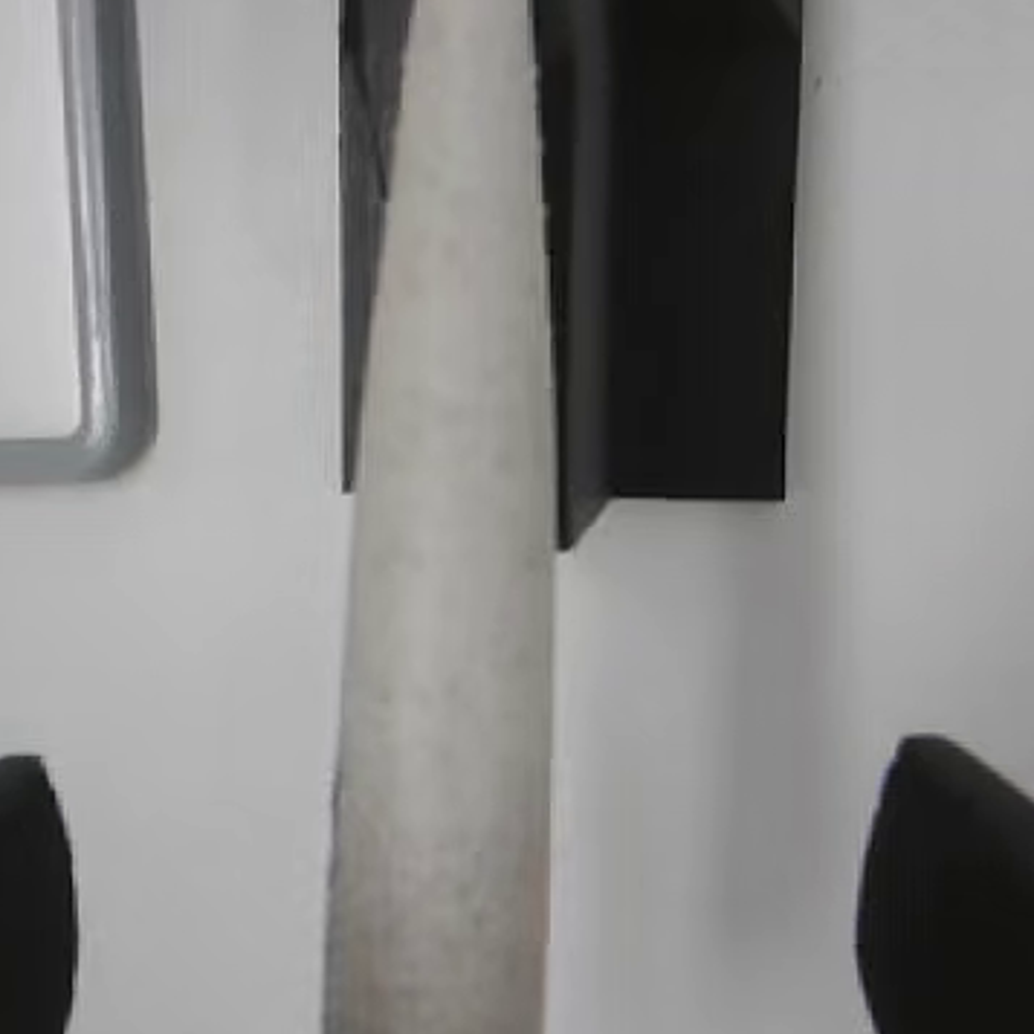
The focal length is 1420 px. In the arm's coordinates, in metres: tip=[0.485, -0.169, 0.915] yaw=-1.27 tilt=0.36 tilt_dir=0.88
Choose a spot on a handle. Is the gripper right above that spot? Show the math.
Handle: pixel (435, 650)
Going straight down, the gripper lands at: (473, 865)
Gap right in the picture: about -0.001 m
Gap up in the picture: about 0.020 m
Picture right, in the arm's axes = (cos(yaw), sin(yaw)) = (cos(-1.27), sin(-1.27)) = (0.296, -0.955)
Picture up, in the arm's axes = (-sin(yaw), cos(yaw)) = (0.955, 0.296)
Move = gap right * picture right + gap up * picture up = -0.001 * (0.296, -0.955) + 0.020 * (0.955, 0.296) = (0.019, 0.007) m
Goal = tip + move = (0.485, -0.169) + (0.019, 0.007) = (0.504, -0.162) m
Length of the move = sqrt(0.019^2 + 0.007^2) = 0.02025 m
Lined up (within 0.02 m)? 0.02025 >= 0.02, so no
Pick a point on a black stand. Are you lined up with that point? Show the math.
Black stand: pixel (673, 212)
Going straight down, the gripper lands at: (473, 865)
Gap right in the picture: about 0.010 m
Gap up in the picture: about 0.069 m
Picture right, in the arm's axes = (cos(yaw), sin(yaw)) = (cos(-1.27), sin(-1.27)) = (0.296, -0.955)
Picture up, in the arm's axes = (-sin(yaw), cos(yaw)) = (0.955, 0.296)
Move = gap right * picture right + gap up * picture up = 0.010 * (0.296, -0.955) + 0.069 * (0.955, 0.296) = (0.069, 0.011) m
Goal = tip + move = (0.485, -0.169) + (0.069, 0.011) = (0.554, -0.158) m
Length of the move = sqrt(0.069^2 + 0.011^2) = 0.070 m
Lined up (within 0.02 m)? 0.070 >= 0.02, so no
